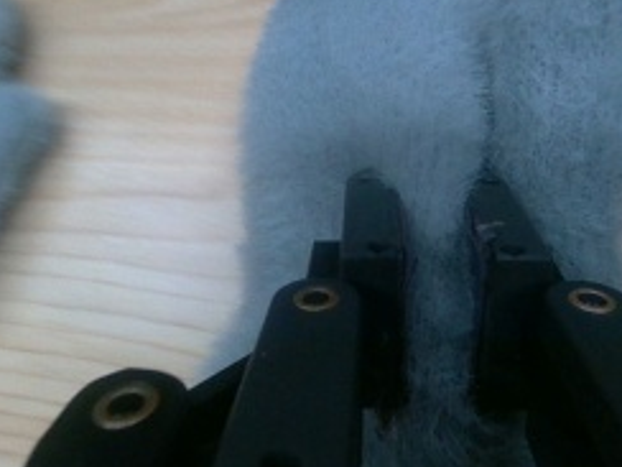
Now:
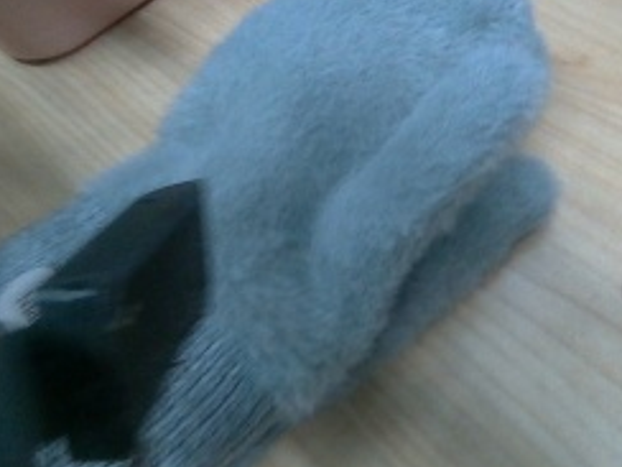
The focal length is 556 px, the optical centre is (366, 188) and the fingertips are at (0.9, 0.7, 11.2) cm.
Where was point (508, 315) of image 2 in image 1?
[49, 239]
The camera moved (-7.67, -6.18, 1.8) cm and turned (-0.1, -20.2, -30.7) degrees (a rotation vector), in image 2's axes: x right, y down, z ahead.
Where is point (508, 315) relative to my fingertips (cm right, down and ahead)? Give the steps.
Same point in image 1: (49, 239)
Lens distortion: small
With the camera's turn undone = (49, 239) rotated by (0.1, 20.2, 30.7) degrees = (281, 131)
Disparity in x = 281 - 508 = -227 px
Pixels from centre = 281 - 366 = -85 px
Depth = (focal length * move right - pixels from centre * move ahead) / disparity = (556 * (-7.67) - (-85) * 1.8) / (-227) = (-4264.52 - (-153)) / (-227) = -4111.52 / (-227) = 18.1 cm
Right of the camera = (x - centre x) * depth / focal length = (508 - 366) * 18.1 / 556 = 4.6 cm
Down from the camera = (y - centre y) * depth / focal length = (315 - 188) * 18.1 / 556 = 4.1 cm
Offset = (right, down, depth) - fingertips = (4.6, 4.1, 18.1) - (0.9, 0.7, 11.2) = (3.7, 3.4, 6.9) cm
Would closing now pinch that exact spot? no
